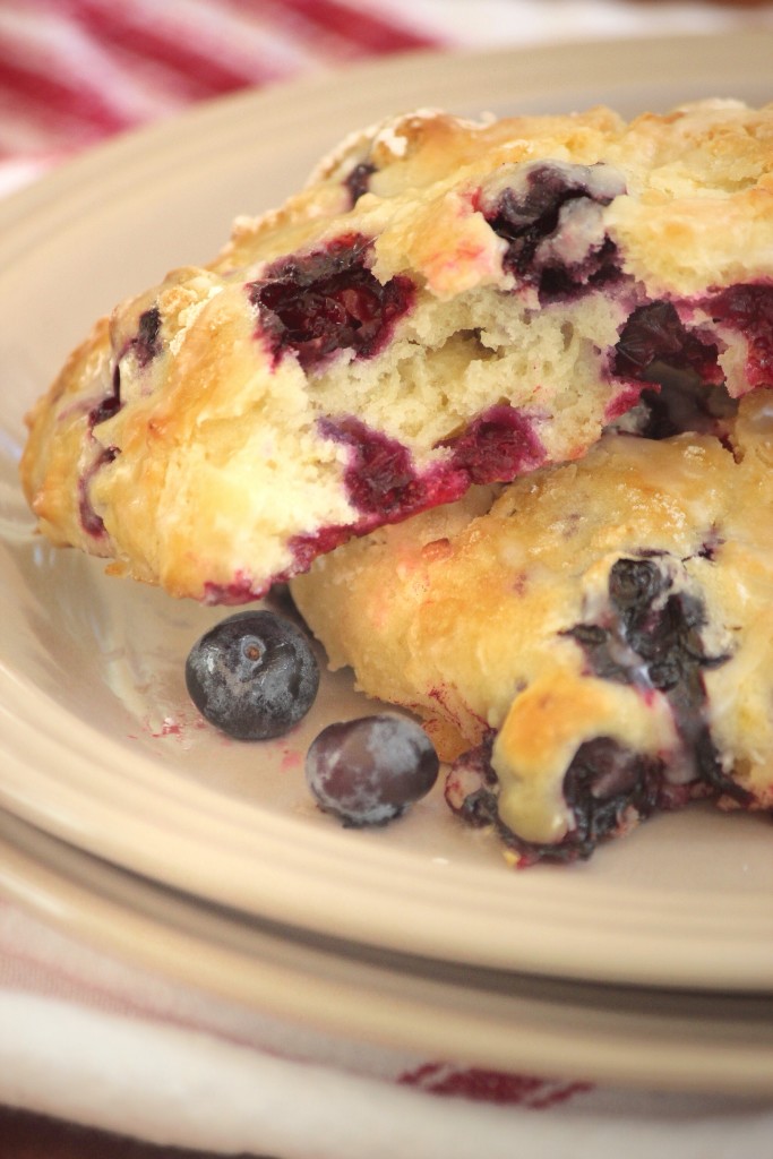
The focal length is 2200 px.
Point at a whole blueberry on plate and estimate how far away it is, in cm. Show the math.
Location: (252, 676)
Edge pixels: (186, 674), (319, 677)
Span in pixels = √((319 − 186)² + (677 − 674)²) = 133 px
Actual span ≈ 1.4 cm
Depth = focal length × actual span ÷ span in pixels = 2200 × 1.4 ÷ 133 = 23.2 cm
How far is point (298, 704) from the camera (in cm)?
23.1
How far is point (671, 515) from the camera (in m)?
0.22
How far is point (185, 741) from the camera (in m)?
0.23
